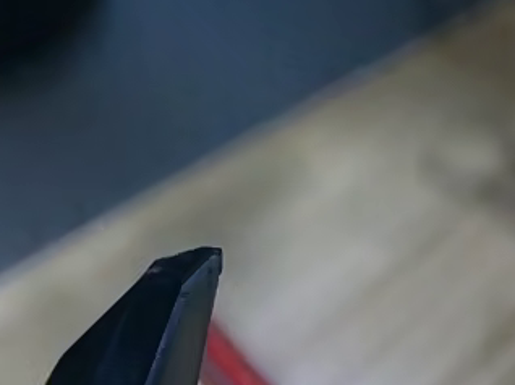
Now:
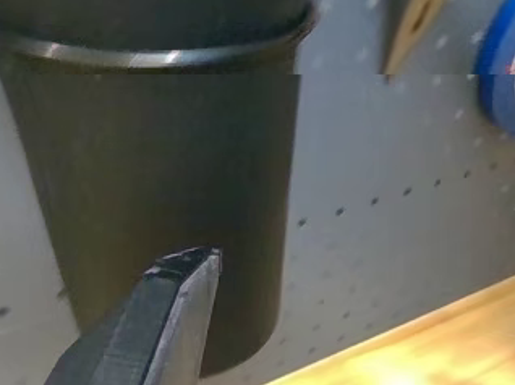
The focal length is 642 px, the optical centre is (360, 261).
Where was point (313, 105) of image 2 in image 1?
out of view
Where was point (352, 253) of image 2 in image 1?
out of view
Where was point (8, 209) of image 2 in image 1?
out of view
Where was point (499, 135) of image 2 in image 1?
out of view
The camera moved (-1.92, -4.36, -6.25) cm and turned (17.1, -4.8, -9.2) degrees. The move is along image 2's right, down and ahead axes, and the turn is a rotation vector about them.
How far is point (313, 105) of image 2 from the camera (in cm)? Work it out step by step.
Match in image 1: out of view, so can't triangulate
Depth ≈ 29.1 cm
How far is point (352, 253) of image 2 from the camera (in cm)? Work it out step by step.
Match in image 1: out of view, so can't triangulate
Depth ≈ 37.5 cm
